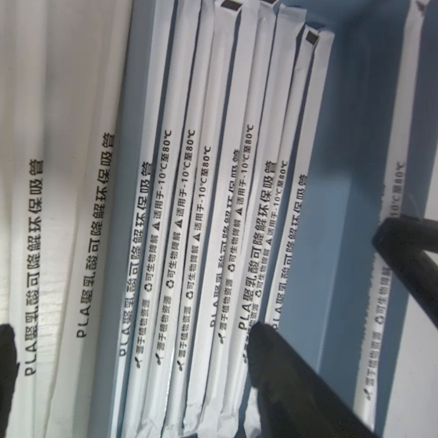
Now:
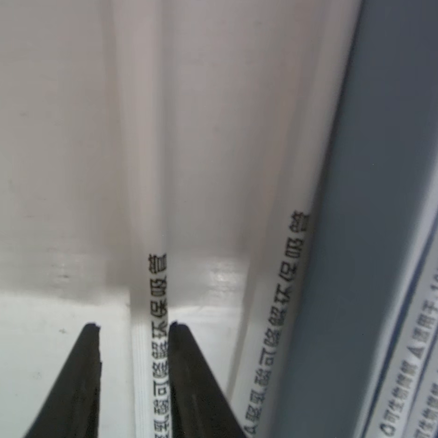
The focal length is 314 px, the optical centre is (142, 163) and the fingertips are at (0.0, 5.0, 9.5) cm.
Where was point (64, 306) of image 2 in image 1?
out of view
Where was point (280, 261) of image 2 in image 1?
[97, 169]
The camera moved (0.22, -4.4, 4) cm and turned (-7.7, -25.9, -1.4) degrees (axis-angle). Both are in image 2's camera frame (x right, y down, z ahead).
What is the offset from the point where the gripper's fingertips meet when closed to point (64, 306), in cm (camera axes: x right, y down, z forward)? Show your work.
In image 1: out of view, so can't triangulate
Estimated depth ≈ 10.9 cm
Right of the camera ≈ -2.7 cm
Down from the camera ≈ 4.7 cm
Offset = (right, down, depth) - fingertips = (-2.7, 4.7, 10.9) - (0.0, 5.0, 9.5) = (-2.7, -0.3, 1.4) cm
Between the fingers? maybe
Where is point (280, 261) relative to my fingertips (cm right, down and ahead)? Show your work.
In image 1: (97, 169)
Lens distortion: small
Without the rotation = (97, 169) rotated by (7.7, 25.9, 1.4) degrees = (243, 126)
Disparity in y = 126 - 261 = -135 px
Pixels from centre = 126 - 163 = -37 px
Depth = (focal length × move down - pixels from centre × move ahead) / disparity = (314 × (-4.4) - (-37) × 4) / (-135) = (-1381.6 - (-148)) / (-135) = -1233.6 / (-135) = 9.1 cm
Right of the camera = (x - centre x) × depth / focal length = (280 - 142) × 9.1 / 314 = 4.0 cm
Down from the camera = (y - centre y) × depth / focal length = (261 - 163) × 9.1 / 314 = 2.8 cm
Offset = (right, down, depth) - fingertips = (4.0, 2.8, 9.1) - (0.0, 5.0, 9.5) = (4.0, -2.2, -0.4) cm
Between the fingers? no
